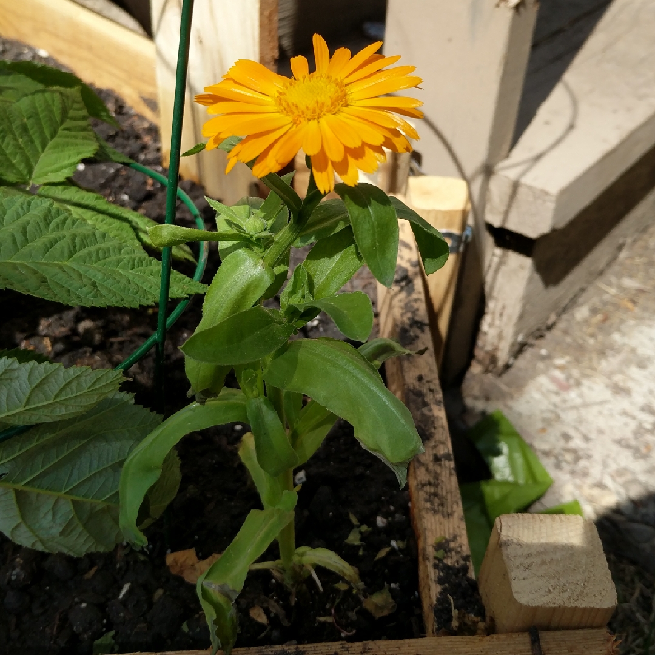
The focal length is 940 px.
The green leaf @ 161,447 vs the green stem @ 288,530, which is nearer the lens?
green leaf
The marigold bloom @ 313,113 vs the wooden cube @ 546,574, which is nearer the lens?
marigold bloom
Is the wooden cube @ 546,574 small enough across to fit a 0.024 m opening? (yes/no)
No
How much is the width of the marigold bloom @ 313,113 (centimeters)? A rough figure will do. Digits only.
8
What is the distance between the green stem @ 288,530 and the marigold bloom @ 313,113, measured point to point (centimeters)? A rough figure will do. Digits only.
21
